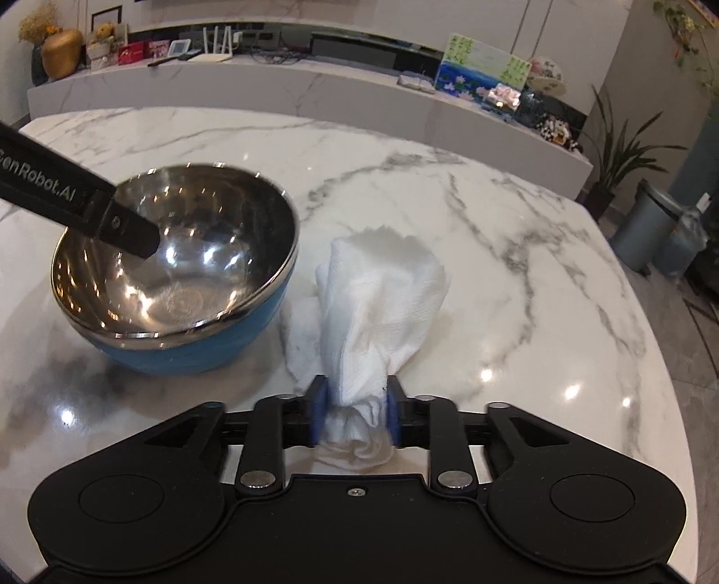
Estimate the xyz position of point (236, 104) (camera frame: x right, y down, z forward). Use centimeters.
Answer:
(-54.7, -89.3, 125.9)

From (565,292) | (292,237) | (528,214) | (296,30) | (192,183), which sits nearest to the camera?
(292,237)

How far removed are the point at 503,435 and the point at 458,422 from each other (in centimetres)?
1.3

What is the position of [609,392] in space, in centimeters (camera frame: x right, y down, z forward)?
(21.3, 7.6, 21.9)

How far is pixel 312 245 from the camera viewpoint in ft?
0.85

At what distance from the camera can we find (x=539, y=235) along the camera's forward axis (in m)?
0.35

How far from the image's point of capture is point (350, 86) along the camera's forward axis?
45.81 inches

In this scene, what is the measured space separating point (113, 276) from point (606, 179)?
1.85 meters

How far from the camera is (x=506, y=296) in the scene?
0.875 feet

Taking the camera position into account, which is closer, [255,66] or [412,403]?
[412,403]

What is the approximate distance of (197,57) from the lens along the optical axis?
116.0 cm

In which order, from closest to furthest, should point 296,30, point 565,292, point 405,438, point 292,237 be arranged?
point 405,438 → point 292,237 → point 565,292 → point 296,30

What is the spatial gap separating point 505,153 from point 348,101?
70.5 cm

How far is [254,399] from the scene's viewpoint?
17.1 cm

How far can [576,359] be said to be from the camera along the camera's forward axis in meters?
0.24

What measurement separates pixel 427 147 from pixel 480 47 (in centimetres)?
118.5

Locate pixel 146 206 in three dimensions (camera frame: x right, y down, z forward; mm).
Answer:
(-130, -59, 171)

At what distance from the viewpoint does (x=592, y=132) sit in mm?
1255

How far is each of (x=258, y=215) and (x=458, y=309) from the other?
0.16 m

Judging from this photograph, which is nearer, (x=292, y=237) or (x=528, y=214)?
(x=292, y=237)

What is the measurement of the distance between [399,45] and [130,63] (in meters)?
1.47

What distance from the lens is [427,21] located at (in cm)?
107.3

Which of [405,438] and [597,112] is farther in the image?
[597,112]
